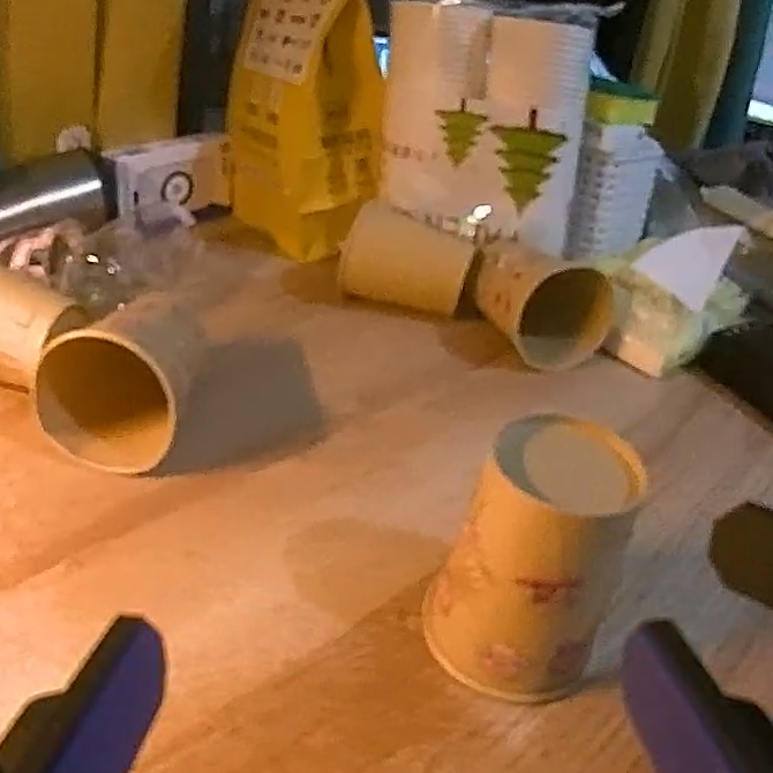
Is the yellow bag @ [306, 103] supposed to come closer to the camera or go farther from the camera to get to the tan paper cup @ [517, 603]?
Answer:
closer
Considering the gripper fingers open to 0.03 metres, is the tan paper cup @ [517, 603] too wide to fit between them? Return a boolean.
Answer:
true
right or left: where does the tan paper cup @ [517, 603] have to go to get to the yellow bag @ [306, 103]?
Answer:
left
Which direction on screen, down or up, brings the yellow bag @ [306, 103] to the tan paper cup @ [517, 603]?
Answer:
down
